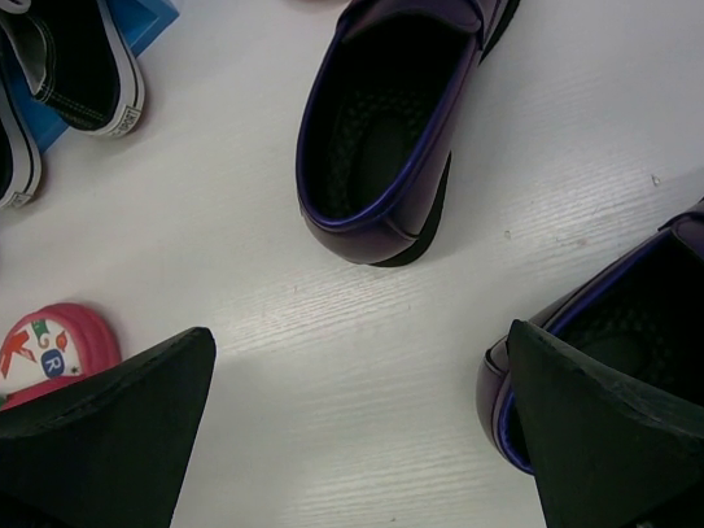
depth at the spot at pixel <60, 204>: 43.9 centimeters
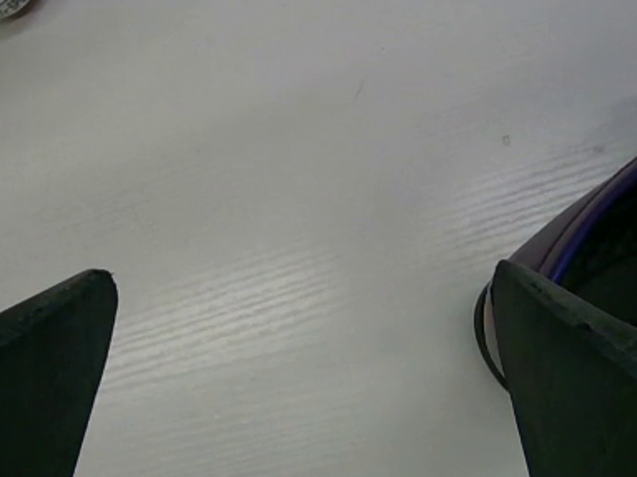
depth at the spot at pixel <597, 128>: 32.5 centimeters
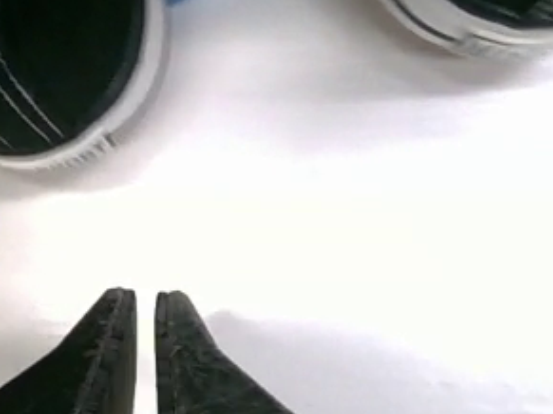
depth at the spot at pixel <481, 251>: 19.1 centimeters
